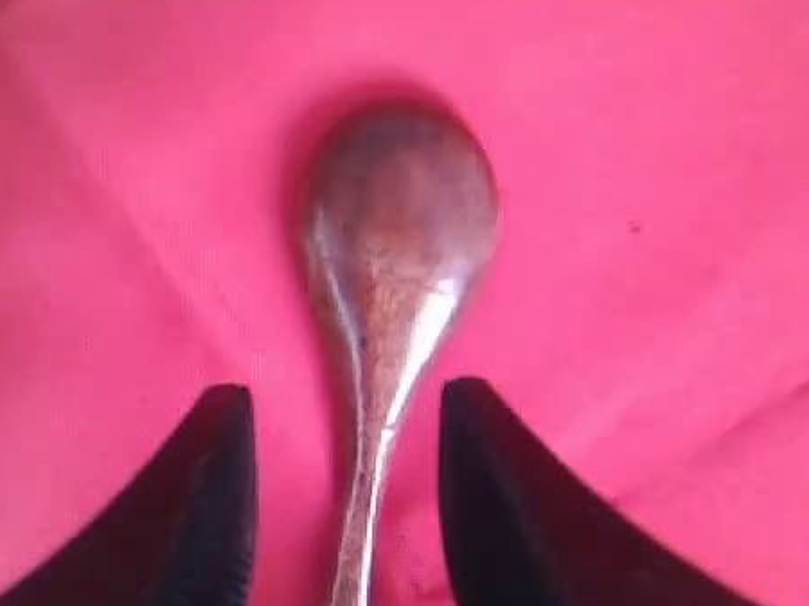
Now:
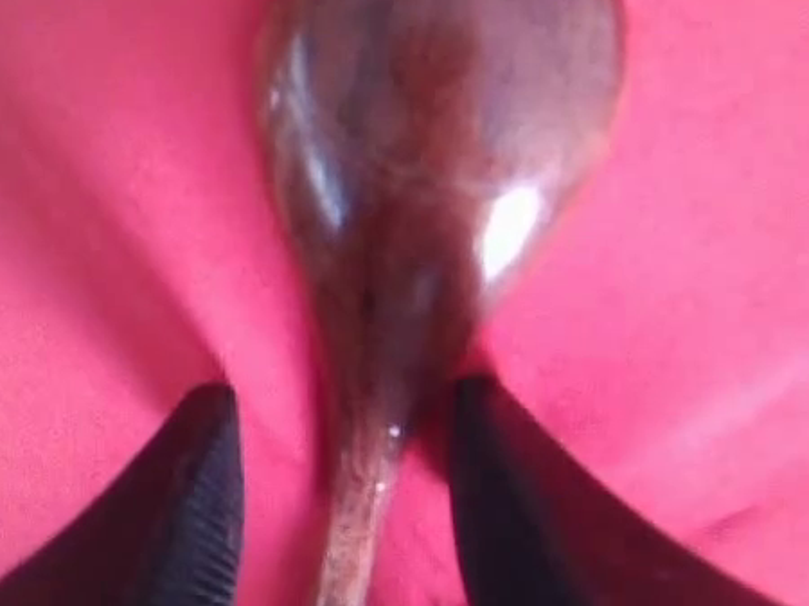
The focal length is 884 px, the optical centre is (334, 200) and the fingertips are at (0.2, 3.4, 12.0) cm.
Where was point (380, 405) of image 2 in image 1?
[374, 412]
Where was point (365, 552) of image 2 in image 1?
[367, 538]
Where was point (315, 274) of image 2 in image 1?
[333, 330]
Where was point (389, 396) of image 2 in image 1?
[379, 406]
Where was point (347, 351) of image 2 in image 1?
[352, 374]
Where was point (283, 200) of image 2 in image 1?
[312, 284]
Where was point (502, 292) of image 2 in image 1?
[442, 338]
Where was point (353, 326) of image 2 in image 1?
[355, 357]
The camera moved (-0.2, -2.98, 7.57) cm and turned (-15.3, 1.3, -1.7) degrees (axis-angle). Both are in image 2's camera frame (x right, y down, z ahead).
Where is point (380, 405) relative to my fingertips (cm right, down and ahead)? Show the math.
Match in image 1: (374, 412)
Lens distortion: small
Corrected for the turn = (374, 412) rotated by (15.3, -1.3, 1.7) degrees = (350, 173)
Shift in y = 173 - 405 = -232 px
Pixels from centre = 173 - 200 = -27 px
Depth = (focal length * move down - pixels from centre * move ahead) / shift = (884 * (-2.98) - (-27) * 7.57) / (-232) = (-2634.32 - (-204.39)) / (-232) = -2429.93 / (-232) = 10.5 cm
Right of the camera = (x - centre x) * depth / focal length = (380 - 334) * 10.5 / 884 = 0.5 cm
Down from the camera = (y - centre y) * depth / focal length = (405 - 200) * 10.5 / 884 = 2.4 cm
Offset = (right, down, depth) - fingertips = (0.5, 2.4, 10.5) - (0.2, 3.4, 12.0) = (0.3, -1.0, -1.5) cm
Between the fingers? maybe
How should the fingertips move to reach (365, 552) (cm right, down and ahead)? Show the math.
Match in image 1: (367, 538)
Lens distortion: small
Corrected for the turn = (367, 538) rotated by (15.3, -1.3, 1.7) degrees = (339, 287)
Shift in y = 287 - 552 = -265 px
Pixels from centre = 287 - 200 = 87 px
Depth = (focal length * move down - pixels from centre * move ahead) / shift = (884 * (-2.98) - 87 * 7.57) / (-265) = (-2634.32 - 658.59) / (-265) = -3292.91 / (-265) = 12.4 cm
Right of the camera = (x - centre x) * depth / focal length = (365 - 334) * 12.4 / 884 = 0.4 cm
Down from the camera = (y - centre y) * depth / focal length = (552 - 200) * 12.4 / 884 = 4.9 cm
Offset = (right, down, depth) - fingertips = (0.4, 4.9, 12.4) - (0.2, 3.4, 12.0) = (0.2, 1.5, 0.4) cm
Between the fingers? maybe
